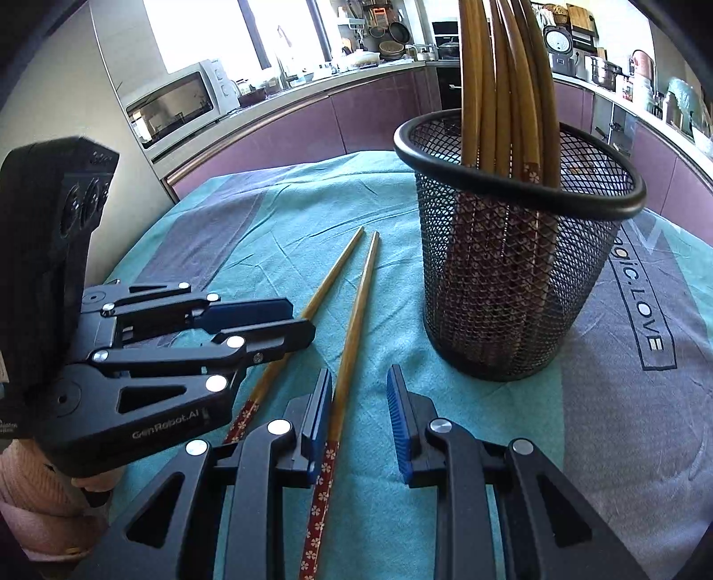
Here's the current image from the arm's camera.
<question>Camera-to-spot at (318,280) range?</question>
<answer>18.0cm</answer>
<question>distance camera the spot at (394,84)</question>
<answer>122.6cm</answer>
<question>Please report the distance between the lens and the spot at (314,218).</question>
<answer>22.8cm</answer>
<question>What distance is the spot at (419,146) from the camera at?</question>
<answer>8.3cm</answer>
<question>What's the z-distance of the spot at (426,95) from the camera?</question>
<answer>163.2cm</answer>
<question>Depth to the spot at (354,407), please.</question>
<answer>12.3cm</answer>
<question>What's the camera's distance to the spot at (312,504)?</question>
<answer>9.6cm</answer>
